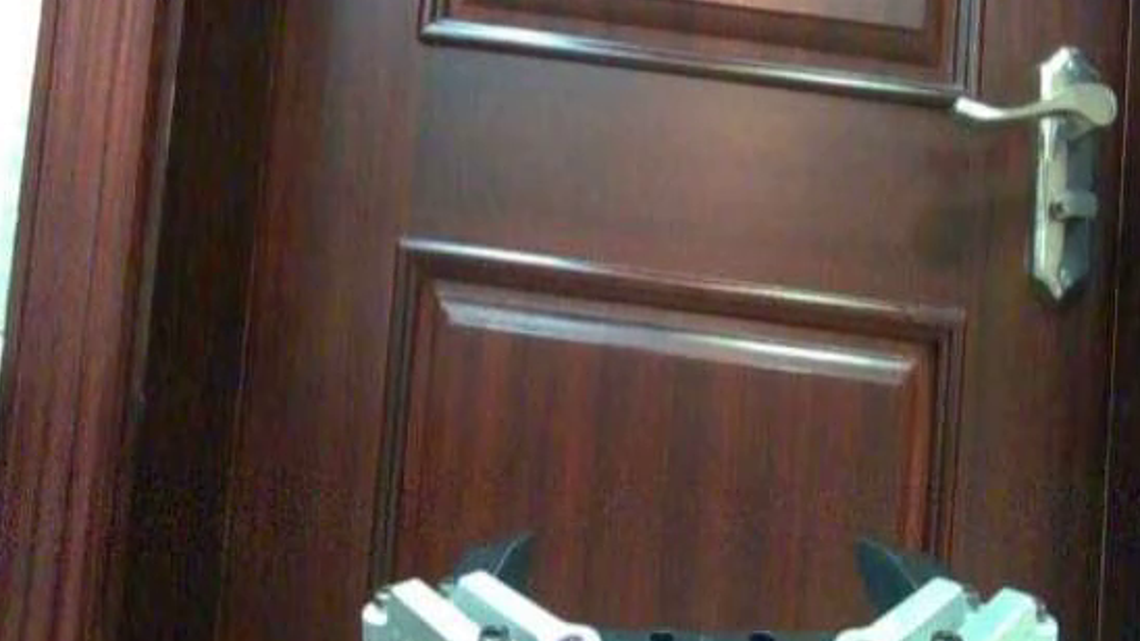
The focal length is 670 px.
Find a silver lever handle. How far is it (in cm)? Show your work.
Location: (1084, 103)
Edges: (953, 109), (1116, 109)
Span in pixels = 1116 − 953 = 163 px
Real span ≈ 11.8 cm
Depth = focal length × real span / span in pixels = 670 × 11.8 / 163 = 48.5 cm
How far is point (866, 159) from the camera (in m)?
0.538
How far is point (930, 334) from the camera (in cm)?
53.5
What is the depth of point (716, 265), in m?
0.534
